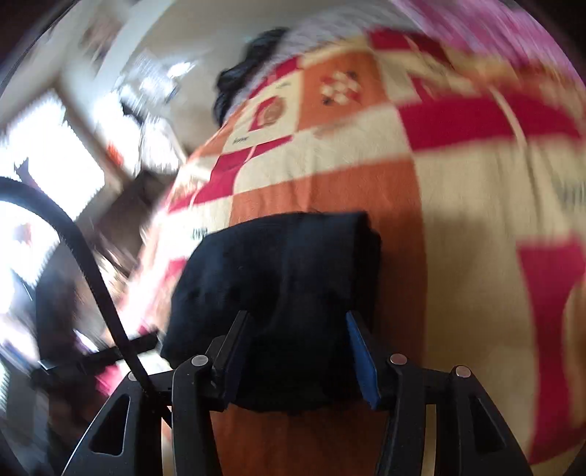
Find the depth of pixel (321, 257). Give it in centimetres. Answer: 13.2
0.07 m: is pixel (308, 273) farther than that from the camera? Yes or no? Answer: yes
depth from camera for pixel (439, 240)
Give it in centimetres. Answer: 14.8
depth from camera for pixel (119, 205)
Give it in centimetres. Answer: 129.8
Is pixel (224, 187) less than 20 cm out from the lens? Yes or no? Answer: no
